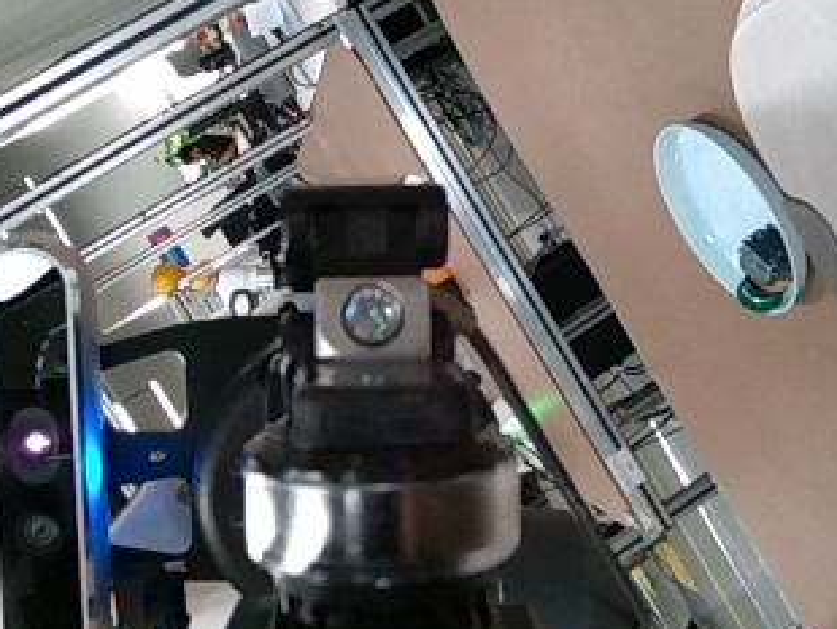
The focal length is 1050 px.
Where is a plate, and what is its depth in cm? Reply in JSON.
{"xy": [719, 195], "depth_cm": 86.4}
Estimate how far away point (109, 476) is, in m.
0.25
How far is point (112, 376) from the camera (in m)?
0.28
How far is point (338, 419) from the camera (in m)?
0.14
